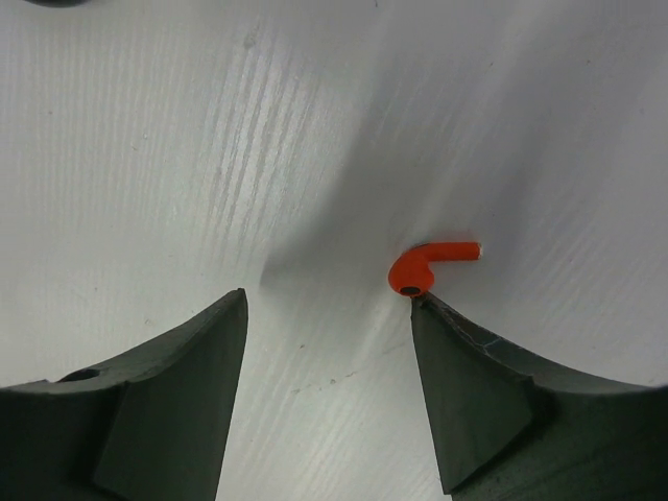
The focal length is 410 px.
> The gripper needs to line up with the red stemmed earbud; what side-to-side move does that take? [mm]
29 mm to the right
